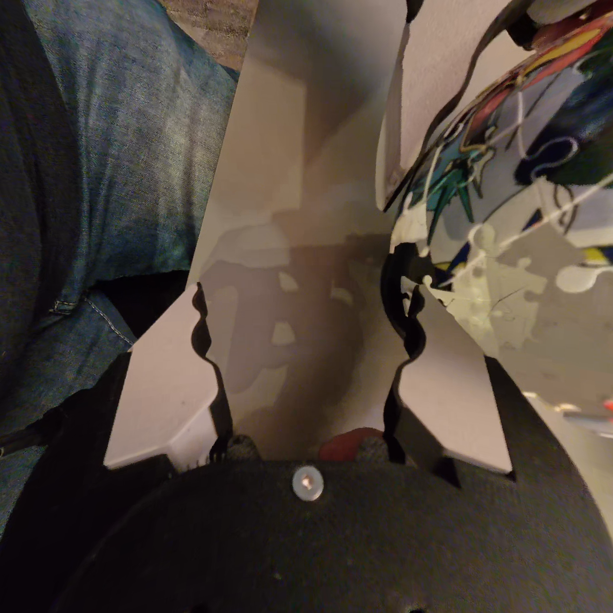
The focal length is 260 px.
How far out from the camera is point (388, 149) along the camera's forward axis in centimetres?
9.8

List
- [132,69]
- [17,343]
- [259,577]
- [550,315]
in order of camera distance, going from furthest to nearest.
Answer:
[132,69] > [17,343] > [550,315] > [259,577]

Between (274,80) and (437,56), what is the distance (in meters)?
0.14

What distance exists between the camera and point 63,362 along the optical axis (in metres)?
0.20

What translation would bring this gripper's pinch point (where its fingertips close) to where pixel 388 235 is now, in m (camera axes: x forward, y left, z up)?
(0.016, -0.053, 0.032)

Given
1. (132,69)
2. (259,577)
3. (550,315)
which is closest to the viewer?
(259,577)

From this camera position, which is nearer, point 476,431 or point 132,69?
point 476,431

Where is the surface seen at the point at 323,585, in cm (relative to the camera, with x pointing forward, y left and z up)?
(3.8, -0.2, -4.1)

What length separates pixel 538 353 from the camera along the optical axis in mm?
67

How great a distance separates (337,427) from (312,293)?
0.08 meters

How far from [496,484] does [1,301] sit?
189mm

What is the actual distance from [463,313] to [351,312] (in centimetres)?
8.0

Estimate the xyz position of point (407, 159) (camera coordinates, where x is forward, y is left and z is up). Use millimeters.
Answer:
(94, -37, 54)

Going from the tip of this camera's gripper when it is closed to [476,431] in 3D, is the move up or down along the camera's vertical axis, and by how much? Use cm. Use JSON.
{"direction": "down", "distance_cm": 4.5}

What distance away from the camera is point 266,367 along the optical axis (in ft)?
0.48

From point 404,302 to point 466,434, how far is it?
8.4 centimetres

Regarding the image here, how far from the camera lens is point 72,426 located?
0.205 feet

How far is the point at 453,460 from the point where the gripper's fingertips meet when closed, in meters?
0.11

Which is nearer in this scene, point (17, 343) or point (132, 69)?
point (17, 343)

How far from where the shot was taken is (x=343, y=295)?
0.521ft

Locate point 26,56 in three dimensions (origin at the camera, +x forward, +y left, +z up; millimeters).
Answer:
(154, 168, 149)

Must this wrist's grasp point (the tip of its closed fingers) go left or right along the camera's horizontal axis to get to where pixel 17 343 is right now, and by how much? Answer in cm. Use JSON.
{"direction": "left", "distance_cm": 14.7}

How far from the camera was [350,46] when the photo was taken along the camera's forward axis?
193 millimetres

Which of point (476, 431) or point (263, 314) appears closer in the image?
point (476, 431)

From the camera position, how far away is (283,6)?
0.19 meters

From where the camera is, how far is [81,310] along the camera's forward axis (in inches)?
9.08

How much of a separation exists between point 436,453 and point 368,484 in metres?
0.02
